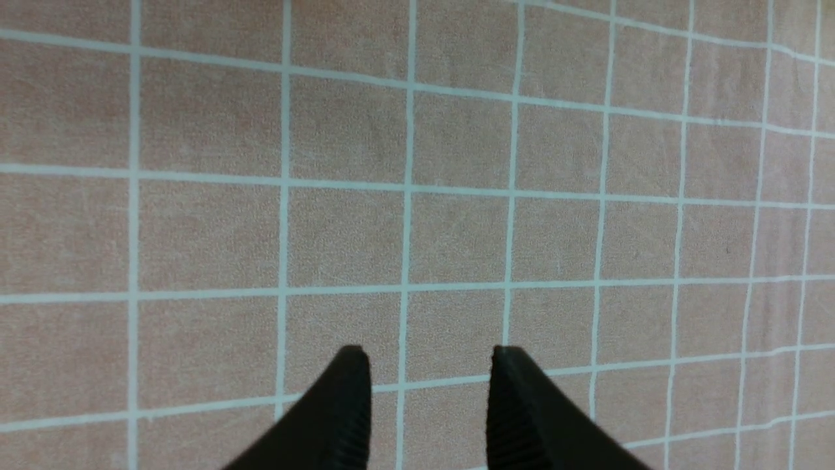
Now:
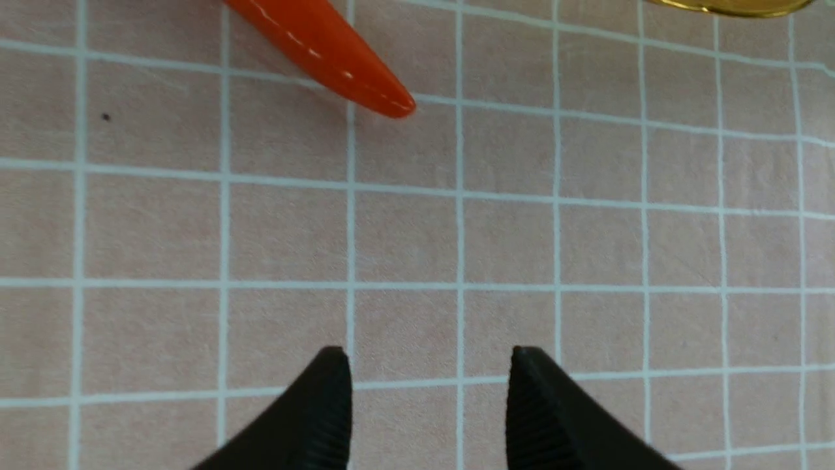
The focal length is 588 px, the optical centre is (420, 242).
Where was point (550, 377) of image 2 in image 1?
on the gripper
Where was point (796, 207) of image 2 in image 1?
[759, 120]
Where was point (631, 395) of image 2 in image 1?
[582, 307]
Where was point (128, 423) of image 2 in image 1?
[32, 327]
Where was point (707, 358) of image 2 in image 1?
[659, 271]
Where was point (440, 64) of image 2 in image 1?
out of view
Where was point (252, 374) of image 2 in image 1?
[175, 276]
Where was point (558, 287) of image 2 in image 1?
[513, 194]
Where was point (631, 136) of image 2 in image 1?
[599, 33]
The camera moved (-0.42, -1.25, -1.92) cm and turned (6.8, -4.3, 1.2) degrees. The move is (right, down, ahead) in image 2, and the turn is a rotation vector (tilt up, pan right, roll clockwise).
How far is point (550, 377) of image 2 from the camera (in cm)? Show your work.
In image 1: it moves with the camera, so can't triangulate
Depth by eye ≈ 9.9 cm
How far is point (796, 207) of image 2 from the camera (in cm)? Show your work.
In image 1: (759, 120)
Lens distortion: small
With the camera's turn undone = (759, 120) rotated by (-6.8, 4.3, -1.2) degrees = (811, 180)
Parallax in y = 180 − 207 = -27 px
Pixels from centre = 180 − 242 = -62 px
Depth = (focal length × move down − pixels from centre × move ahead) ÷ parallax = (588 × (-1.25) − (-62) × (-1.92)) ÷ (-27) = (-735 − 119.04) ÷ (-27) = -854.04 ÷ (-27) = 31.6 cm
